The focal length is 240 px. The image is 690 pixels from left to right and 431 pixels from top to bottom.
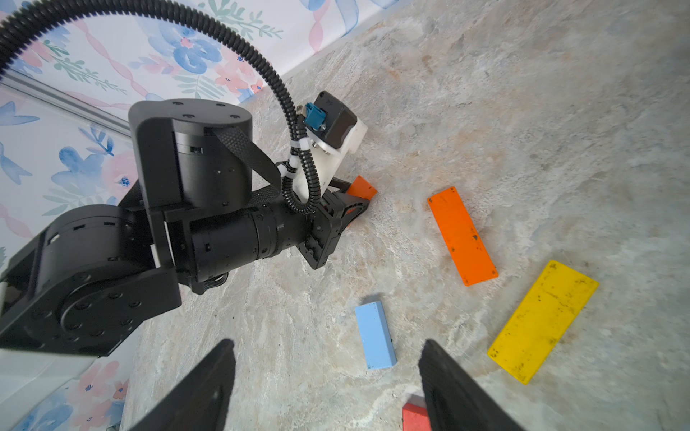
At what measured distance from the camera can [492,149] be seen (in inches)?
9.85

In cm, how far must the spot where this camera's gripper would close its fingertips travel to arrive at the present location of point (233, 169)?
11.8

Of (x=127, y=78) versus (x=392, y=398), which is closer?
(x=392, y=398)

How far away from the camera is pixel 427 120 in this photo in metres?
0.297

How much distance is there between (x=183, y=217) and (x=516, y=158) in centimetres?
29.5

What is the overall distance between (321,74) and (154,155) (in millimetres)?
365

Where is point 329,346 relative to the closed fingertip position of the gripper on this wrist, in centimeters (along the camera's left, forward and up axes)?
(0.1, 21.0, -10.4)

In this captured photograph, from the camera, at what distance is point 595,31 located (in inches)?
8.79

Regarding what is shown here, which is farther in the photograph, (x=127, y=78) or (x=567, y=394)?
(x=127, y=78)

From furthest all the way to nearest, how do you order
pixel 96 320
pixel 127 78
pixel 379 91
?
pixel 127 78, pixel 379 91, pixel 96 320

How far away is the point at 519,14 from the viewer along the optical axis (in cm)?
26.4

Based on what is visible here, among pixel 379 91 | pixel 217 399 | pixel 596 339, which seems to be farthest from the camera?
pixel 379 91

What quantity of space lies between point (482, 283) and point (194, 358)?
0.498m

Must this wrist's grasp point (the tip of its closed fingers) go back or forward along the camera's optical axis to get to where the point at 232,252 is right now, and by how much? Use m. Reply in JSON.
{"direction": "forward", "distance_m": 0.092}

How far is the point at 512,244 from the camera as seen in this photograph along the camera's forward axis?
225mm

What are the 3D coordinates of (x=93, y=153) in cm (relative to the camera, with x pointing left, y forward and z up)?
(62.6, 64.1, 15.3)

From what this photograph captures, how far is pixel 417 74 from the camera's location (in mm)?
319

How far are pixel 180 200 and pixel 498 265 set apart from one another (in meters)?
0.270

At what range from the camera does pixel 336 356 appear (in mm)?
297

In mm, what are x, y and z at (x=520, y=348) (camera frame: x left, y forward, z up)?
(-155, 195, -101)

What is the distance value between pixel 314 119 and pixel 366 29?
1.004ft

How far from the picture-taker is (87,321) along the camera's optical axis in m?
0.134

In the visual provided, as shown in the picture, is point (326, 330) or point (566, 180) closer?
point (566, 180)

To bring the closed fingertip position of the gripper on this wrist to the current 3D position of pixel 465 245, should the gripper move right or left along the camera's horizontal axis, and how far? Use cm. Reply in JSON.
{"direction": "right", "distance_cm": 13.1}

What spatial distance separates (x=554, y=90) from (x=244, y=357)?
0.499 metres

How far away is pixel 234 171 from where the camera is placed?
0.158m

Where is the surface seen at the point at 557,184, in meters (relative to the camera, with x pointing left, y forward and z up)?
(-0.204, 0.215, 0.026)
